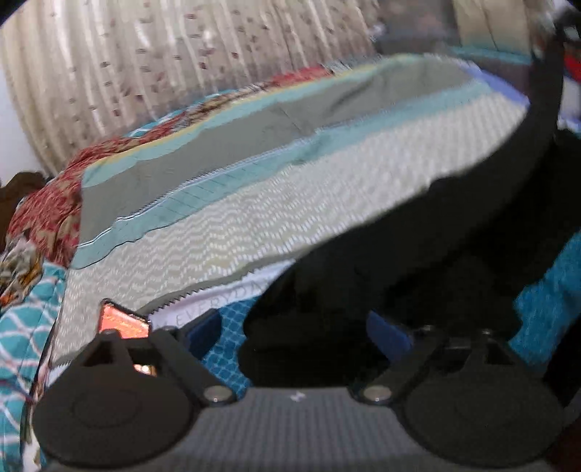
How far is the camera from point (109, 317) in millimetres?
282

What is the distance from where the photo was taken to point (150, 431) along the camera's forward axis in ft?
0.140

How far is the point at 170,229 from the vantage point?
559 mm

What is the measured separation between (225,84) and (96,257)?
1.045 metres

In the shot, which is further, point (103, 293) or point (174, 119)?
point (174, 119)

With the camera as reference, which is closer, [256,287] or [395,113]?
[256,287]

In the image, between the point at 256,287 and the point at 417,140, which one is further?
the point at 417,140

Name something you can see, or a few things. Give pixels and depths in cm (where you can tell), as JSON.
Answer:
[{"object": "lit phone", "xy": [123, 322], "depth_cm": 29.3}, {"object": "patterned bedspread", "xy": [254, 203], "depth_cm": 51.8}, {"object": "black pants", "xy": [381, 268]}]

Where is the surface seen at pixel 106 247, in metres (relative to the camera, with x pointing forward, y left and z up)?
(0.572, 0.489, 0.014)

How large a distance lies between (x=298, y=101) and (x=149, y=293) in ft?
2.171

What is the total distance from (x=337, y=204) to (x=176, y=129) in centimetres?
82.2

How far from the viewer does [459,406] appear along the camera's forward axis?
1.97 inches

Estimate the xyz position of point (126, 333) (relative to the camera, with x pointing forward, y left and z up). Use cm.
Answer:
(28.7, 22.0, -10.3)

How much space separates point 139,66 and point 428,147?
1.303 meters

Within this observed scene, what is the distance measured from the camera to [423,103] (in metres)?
0.643

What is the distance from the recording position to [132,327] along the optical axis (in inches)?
11.87

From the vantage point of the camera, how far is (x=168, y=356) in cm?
7.6

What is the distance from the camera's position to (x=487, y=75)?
63.9 cm
